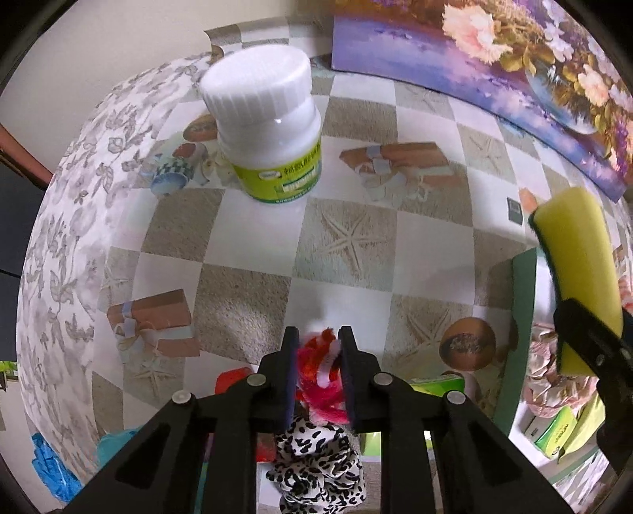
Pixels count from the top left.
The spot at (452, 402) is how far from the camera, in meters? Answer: Roughly 0.062 m from the viewpoint.
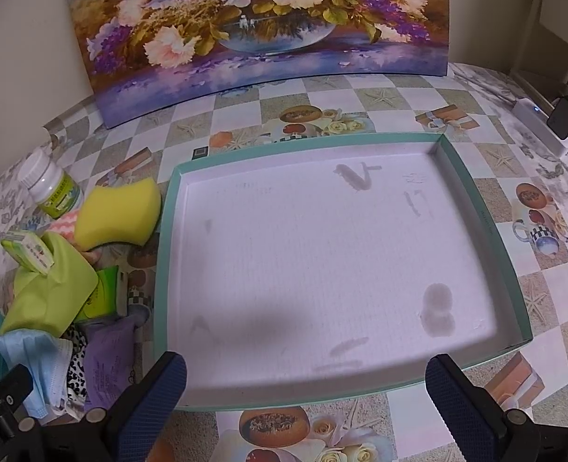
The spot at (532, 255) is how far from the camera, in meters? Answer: Roughly 0.218 m from the viewpoint.
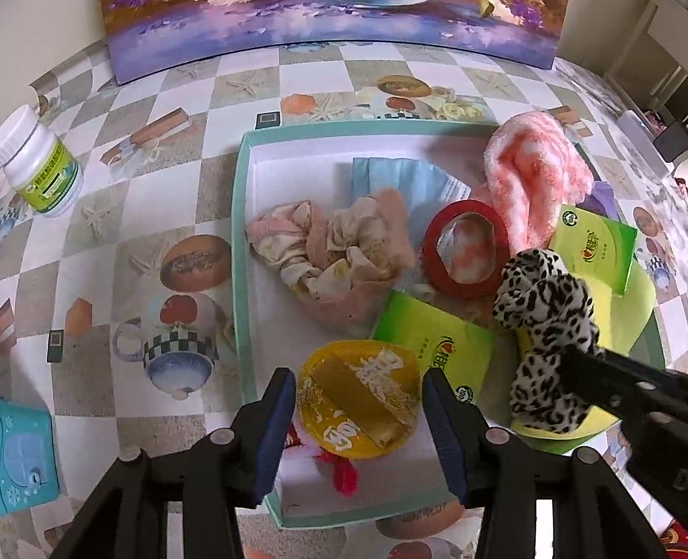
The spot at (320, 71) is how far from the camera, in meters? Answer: Roughly 0.270 m from the viewpoint.
